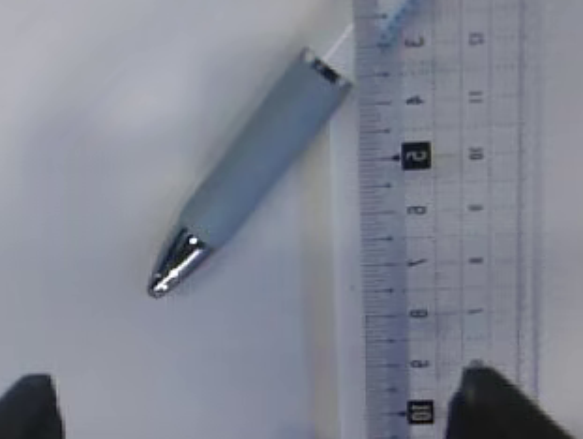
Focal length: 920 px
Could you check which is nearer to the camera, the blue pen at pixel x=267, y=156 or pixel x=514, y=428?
I'd say pixel x=514, y=428.

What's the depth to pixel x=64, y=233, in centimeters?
Approximately 18.3 cm.

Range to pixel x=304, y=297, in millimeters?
Roughly 186 mm.

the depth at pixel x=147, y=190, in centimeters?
Around 18.0 cm.

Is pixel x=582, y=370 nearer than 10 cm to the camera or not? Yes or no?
No.

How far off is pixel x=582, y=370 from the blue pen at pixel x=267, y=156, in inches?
That's roughly 3.1 in.

